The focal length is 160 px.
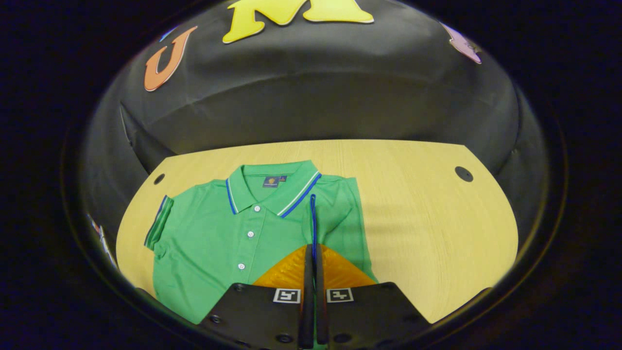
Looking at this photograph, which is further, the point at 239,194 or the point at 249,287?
the point at 239,194

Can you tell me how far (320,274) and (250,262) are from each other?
11.6 centimetres

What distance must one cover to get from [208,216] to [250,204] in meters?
0.09

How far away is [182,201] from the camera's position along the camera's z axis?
242mm

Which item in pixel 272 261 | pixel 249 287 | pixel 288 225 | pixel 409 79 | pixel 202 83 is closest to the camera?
pixel 249 287

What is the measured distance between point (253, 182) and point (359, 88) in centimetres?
30.8

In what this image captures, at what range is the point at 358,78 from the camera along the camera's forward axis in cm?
25.2

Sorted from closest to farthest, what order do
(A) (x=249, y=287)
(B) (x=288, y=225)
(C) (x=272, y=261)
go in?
(A) (x=249, y=287), (C) (x=272, y=261), (B) (x=288, y=225)

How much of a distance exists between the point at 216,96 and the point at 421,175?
519 millimetres

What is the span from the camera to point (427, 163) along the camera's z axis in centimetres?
27.5

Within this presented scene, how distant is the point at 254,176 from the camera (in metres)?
0.29

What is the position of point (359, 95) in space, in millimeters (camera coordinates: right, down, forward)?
(103, -207, 284)

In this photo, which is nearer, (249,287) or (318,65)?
(249,287)

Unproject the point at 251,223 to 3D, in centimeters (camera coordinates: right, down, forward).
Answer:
(-8.7, 7.3, 20.4)

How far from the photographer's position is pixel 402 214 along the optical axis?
0.20m

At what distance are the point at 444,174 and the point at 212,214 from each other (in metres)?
0.46

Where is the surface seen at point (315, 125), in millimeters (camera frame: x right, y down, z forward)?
(7, -148, 358)

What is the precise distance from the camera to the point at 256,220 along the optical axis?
208 mm

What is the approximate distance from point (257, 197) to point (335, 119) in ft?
0.85

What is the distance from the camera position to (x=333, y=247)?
0.17 metres

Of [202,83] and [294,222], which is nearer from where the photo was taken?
[294,222]

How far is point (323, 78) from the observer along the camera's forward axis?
263 mm

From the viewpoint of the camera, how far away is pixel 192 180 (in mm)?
301
